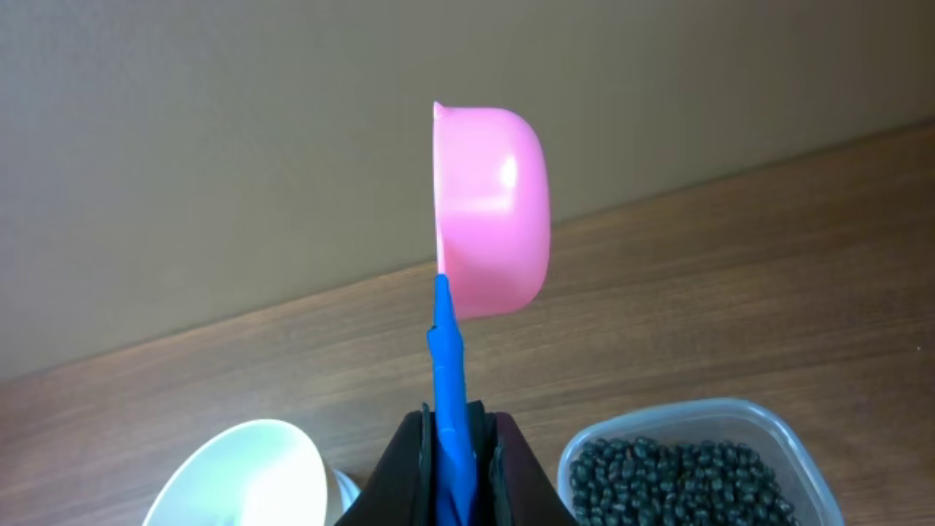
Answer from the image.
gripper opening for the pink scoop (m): 0.032
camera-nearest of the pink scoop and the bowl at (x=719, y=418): pink scoop
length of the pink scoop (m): 0.060
